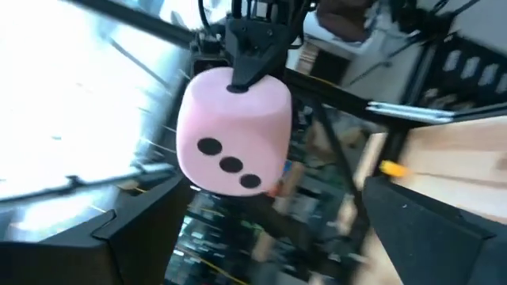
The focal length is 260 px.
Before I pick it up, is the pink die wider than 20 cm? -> No.
